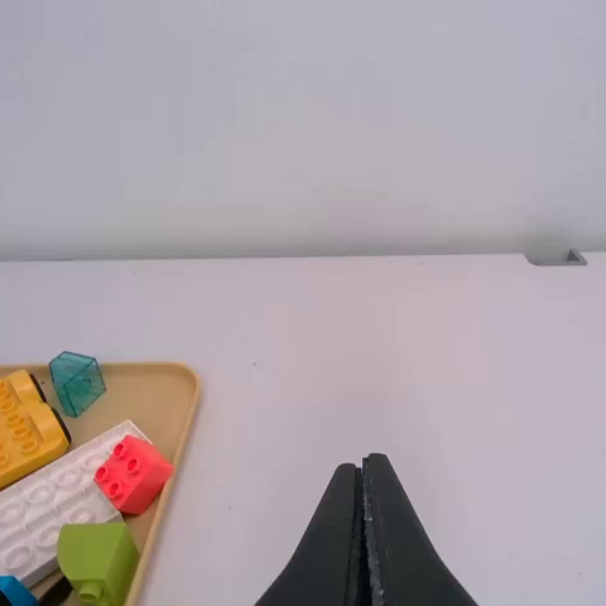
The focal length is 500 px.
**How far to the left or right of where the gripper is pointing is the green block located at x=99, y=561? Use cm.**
Left by 12.4 centimetres

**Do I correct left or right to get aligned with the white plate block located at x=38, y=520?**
Left

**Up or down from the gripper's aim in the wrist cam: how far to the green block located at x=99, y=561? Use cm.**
Down by 13.9 centimetres

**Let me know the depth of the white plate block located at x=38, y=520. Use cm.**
26.8 centimetres

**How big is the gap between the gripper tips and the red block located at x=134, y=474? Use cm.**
23.9 centimetres

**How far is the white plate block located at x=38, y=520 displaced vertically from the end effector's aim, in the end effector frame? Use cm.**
Down by 15.1 centimetres

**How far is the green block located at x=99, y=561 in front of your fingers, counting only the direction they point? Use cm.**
8.6 centimetres

